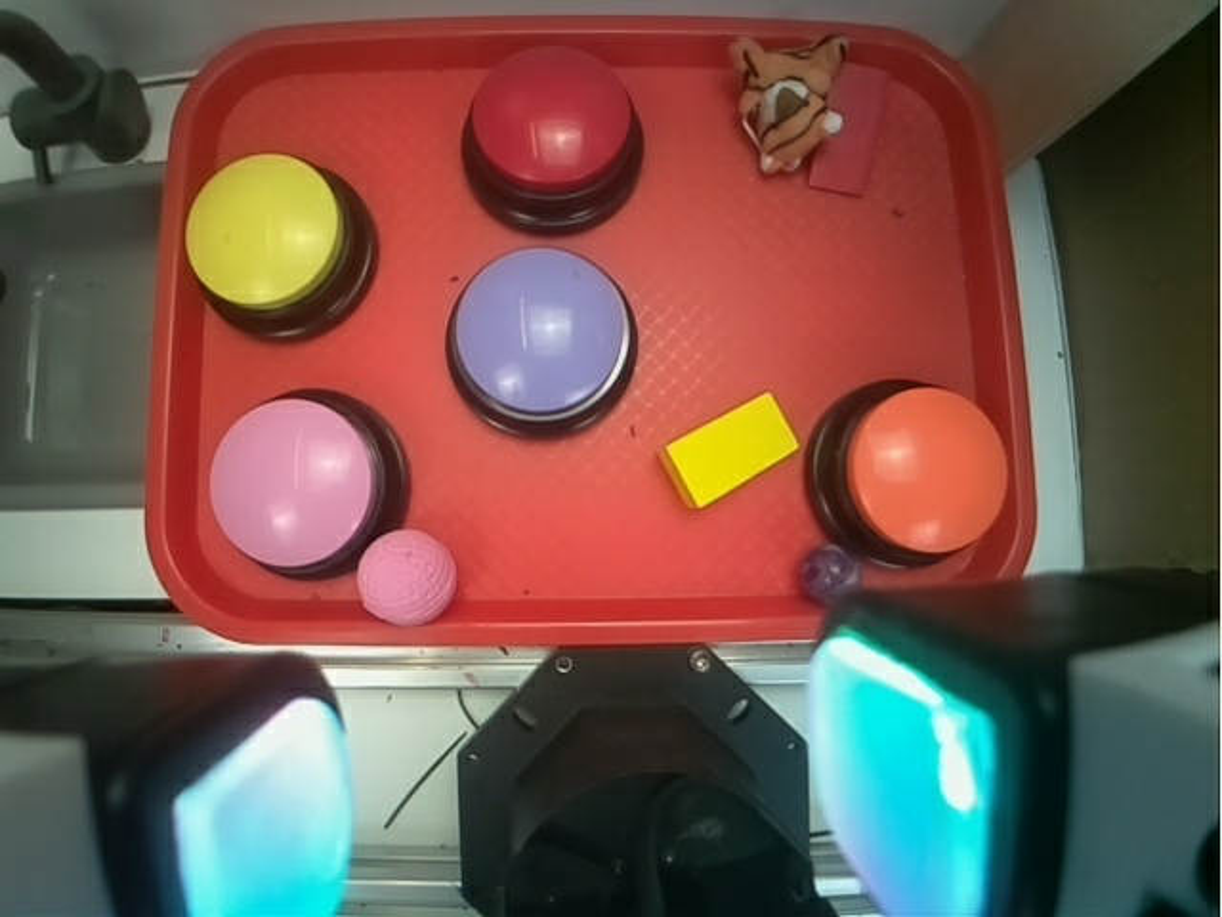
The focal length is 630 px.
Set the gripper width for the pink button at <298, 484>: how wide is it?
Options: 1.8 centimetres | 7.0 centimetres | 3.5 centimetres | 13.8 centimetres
7.0 centimetres
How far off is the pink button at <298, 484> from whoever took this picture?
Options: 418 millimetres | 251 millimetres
251 millimetres
